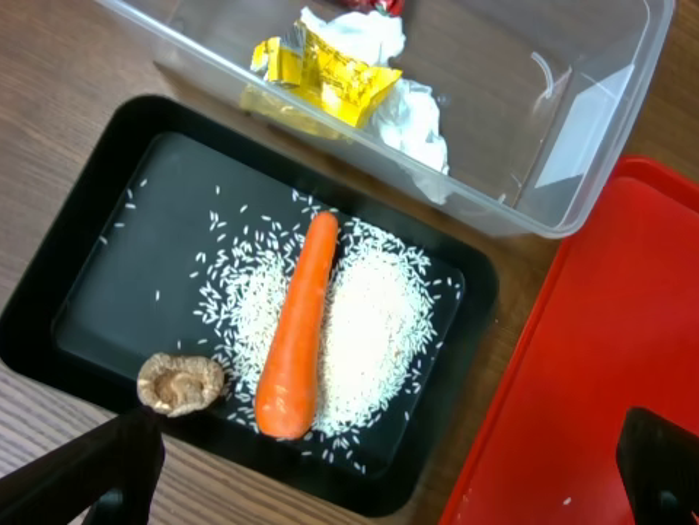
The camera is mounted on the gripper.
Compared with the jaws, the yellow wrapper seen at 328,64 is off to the left.
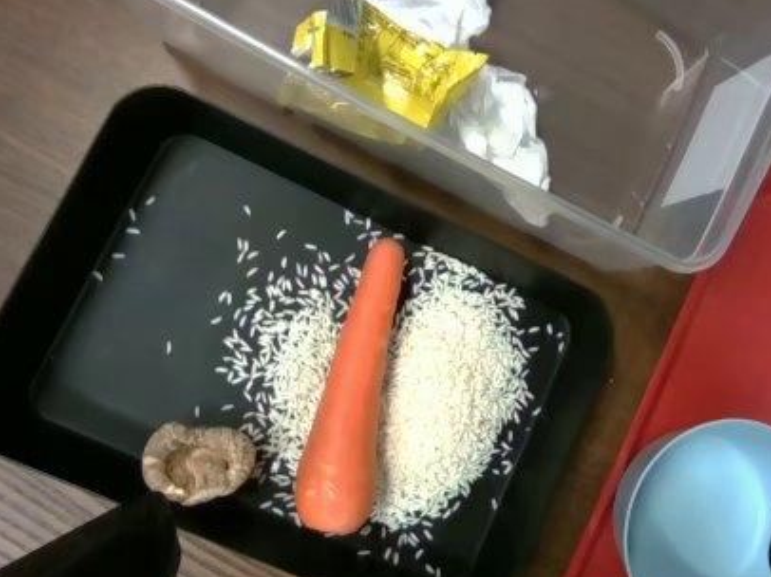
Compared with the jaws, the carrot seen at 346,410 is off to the left.
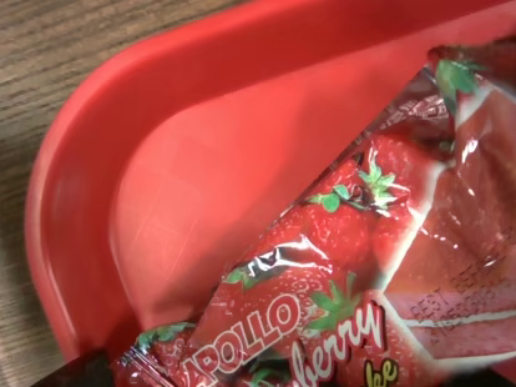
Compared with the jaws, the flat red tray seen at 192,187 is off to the left.
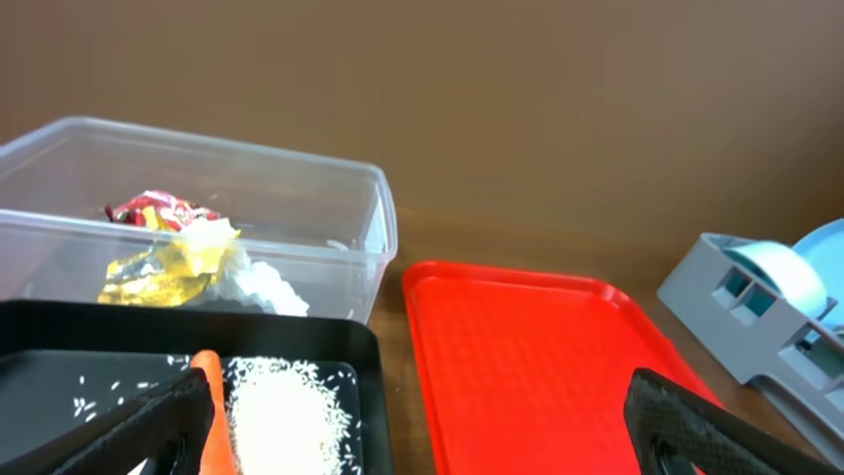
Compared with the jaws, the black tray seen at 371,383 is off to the left.
